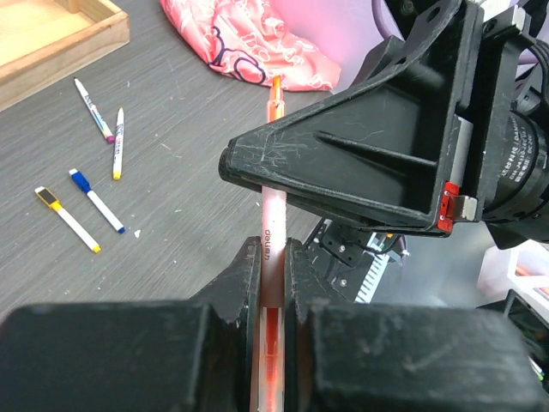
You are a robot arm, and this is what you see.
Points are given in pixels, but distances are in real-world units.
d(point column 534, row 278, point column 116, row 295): 71.5 centimetres
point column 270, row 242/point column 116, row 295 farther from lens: Point column 116, row 295
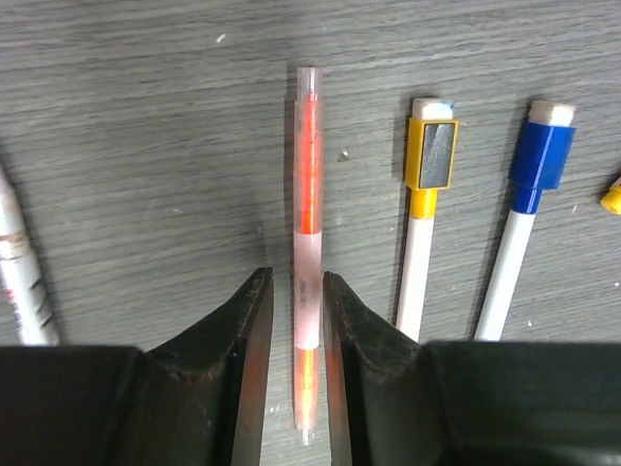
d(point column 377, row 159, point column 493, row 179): 4.8 centimetres
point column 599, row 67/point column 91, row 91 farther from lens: Point column 599, row 67
